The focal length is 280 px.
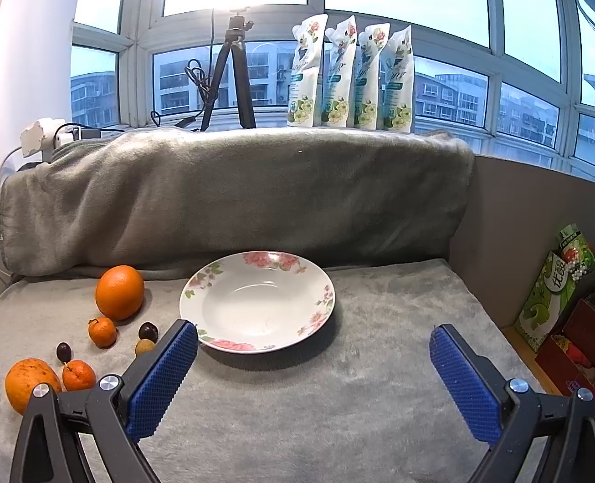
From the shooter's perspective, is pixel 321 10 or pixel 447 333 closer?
pixel 447 333

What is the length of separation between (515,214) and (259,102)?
998 mm

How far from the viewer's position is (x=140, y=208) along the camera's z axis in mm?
339

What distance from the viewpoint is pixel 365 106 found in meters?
0.48

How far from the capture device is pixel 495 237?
435 millimetres

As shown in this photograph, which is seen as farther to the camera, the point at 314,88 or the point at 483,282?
the point at 483,282

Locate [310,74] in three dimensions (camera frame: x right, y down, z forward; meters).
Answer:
(0.020, -0.296, 0.435)

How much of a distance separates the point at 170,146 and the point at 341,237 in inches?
10.21

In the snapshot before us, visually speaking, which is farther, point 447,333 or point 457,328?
point 457,328

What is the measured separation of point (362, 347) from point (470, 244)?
0.30 meters

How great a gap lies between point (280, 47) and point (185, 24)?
39.8cm

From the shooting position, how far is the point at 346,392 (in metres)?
0.23

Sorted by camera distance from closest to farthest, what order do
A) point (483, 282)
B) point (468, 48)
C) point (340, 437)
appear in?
point (340, 437) < point (483, 282) < point (468, 48)

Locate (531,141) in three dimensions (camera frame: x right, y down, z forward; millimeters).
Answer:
(1335, -587, 1114)

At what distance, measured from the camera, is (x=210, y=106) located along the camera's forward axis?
401 millimetres

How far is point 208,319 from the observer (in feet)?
0.98

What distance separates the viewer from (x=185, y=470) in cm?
15.1

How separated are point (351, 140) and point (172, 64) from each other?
99.8 cm

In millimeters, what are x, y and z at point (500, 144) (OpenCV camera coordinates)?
(1033, -505, 1096)

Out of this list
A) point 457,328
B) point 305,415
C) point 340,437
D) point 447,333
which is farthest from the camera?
point 457,328

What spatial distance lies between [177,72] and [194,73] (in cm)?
79.2

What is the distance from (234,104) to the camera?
1033 mm

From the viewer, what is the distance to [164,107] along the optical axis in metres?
0.99
